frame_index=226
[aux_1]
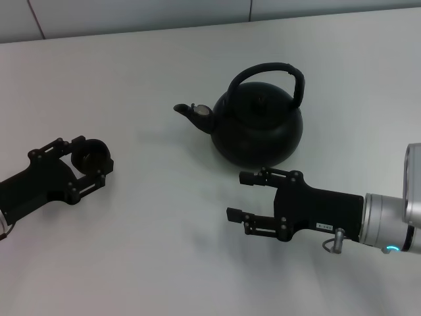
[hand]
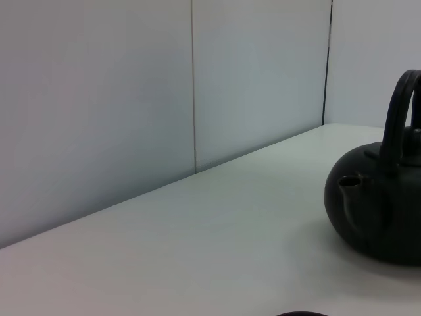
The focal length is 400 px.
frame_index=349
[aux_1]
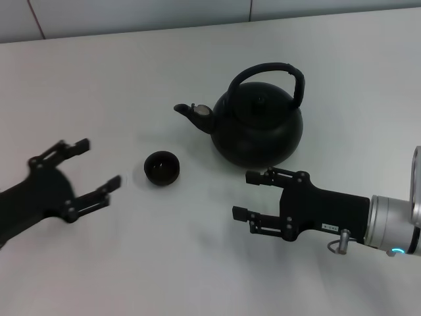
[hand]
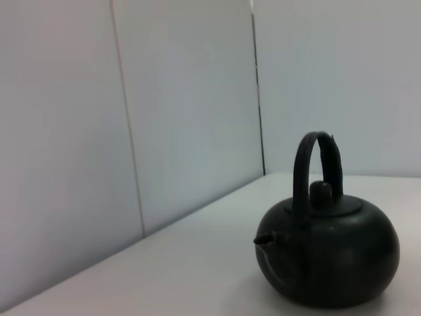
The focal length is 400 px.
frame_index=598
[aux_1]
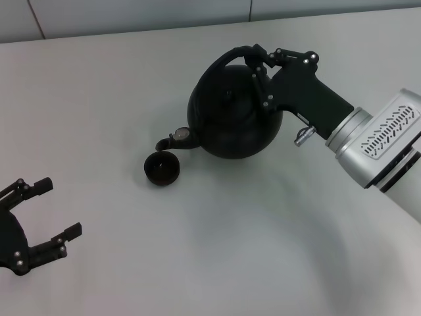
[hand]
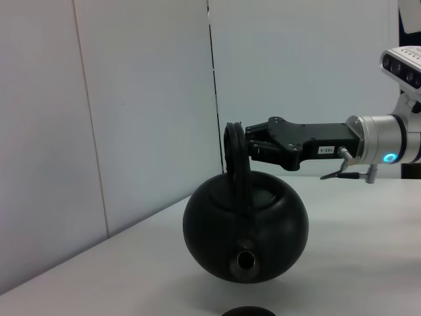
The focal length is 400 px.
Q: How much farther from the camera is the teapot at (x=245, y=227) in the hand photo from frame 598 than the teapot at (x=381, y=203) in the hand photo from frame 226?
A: 5.0 centimeters
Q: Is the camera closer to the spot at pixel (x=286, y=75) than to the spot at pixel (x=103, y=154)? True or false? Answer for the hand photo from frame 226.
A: false
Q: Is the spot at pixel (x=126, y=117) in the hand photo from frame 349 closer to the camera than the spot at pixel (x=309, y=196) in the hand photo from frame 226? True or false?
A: false
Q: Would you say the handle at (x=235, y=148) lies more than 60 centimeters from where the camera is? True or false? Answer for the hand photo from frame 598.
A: false
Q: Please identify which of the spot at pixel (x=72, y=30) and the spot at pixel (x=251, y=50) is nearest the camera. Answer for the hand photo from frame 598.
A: the spot at pixel (x=72, y=30)
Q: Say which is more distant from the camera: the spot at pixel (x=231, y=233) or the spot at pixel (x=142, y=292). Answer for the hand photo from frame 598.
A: the spot at pixel (x=142, y=292)
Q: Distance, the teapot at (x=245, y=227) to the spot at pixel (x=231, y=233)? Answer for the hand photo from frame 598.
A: ~1.3 centimeters
